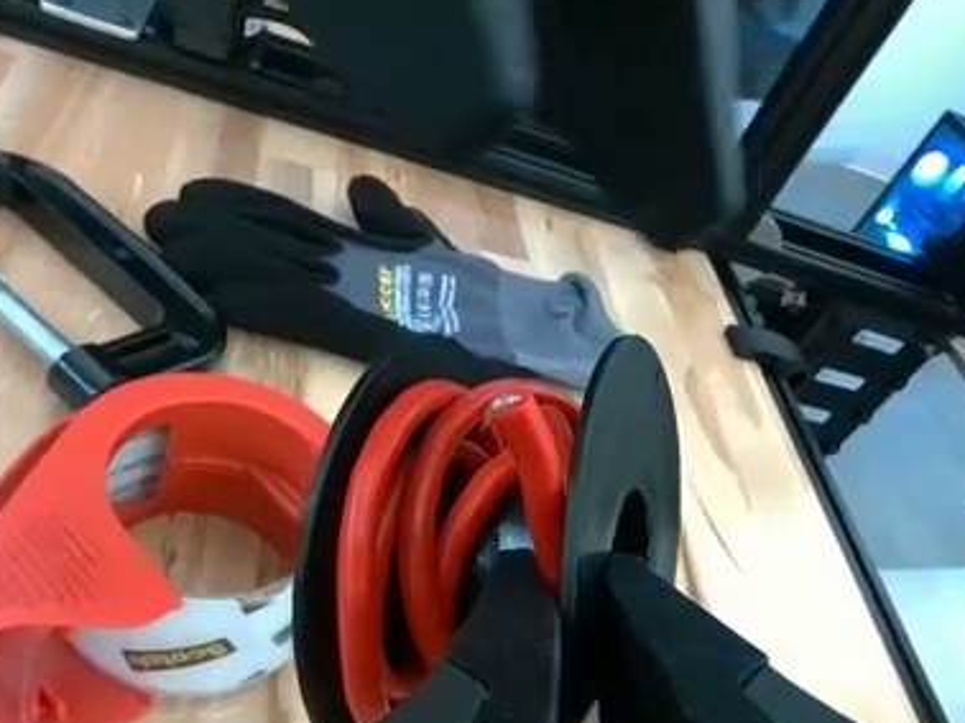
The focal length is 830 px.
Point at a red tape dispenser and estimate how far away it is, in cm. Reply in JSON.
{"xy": [39, 627], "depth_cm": 19.2}
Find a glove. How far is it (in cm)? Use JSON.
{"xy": [333, 287], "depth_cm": 38.2}
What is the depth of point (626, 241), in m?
0.566
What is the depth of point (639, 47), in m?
0.108
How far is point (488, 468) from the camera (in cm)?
11.1
